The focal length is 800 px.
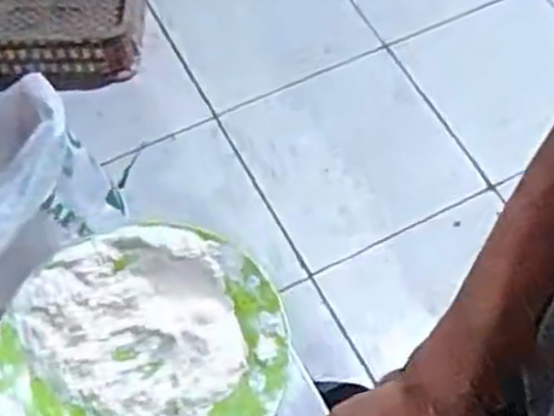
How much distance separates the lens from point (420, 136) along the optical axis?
1581 mm

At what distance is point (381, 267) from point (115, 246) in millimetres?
846

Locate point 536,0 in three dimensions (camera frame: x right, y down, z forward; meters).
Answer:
(0.564, -0.450, 1.709)

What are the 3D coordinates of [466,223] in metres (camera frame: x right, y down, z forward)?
(0.357, 0.029, 1.490)

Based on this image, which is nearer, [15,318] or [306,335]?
[15,318]

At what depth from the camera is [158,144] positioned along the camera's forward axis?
156.4 cm

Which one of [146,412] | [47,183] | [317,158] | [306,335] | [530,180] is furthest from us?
[317,158]

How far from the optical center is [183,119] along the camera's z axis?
1.67 meters

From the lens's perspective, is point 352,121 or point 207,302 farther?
point 352,121

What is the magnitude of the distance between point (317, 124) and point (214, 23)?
398 mm

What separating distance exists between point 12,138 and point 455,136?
826 mm

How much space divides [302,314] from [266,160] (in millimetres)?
328

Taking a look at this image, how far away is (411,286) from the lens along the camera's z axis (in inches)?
56.01

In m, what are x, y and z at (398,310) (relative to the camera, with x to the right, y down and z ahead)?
(0.213, 0.180, 1.400)

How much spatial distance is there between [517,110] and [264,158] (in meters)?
0.53

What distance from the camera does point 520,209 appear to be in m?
0.41

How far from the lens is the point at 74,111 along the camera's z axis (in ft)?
5.31

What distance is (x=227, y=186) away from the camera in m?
1.53

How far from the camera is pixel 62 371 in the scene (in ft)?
2.07

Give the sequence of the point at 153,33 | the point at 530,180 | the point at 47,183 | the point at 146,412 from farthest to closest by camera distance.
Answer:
1. the point at 153,33
2. the point at 47,183
3. the point at 146,412
4. the point at 530,180

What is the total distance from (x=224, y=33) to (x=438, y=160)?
23.23 inches

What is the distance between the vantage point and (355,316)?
1.39 m
